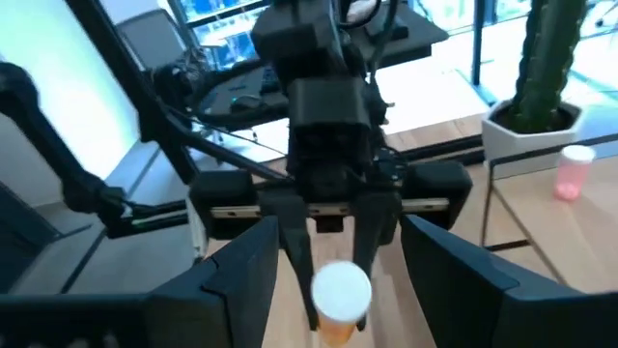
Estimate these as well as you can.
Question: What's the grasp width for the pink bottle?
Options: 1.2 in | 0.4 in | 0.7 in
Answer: 1.2 in

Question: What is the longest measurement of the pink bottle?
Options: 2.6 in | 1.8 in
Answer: 2.6 in

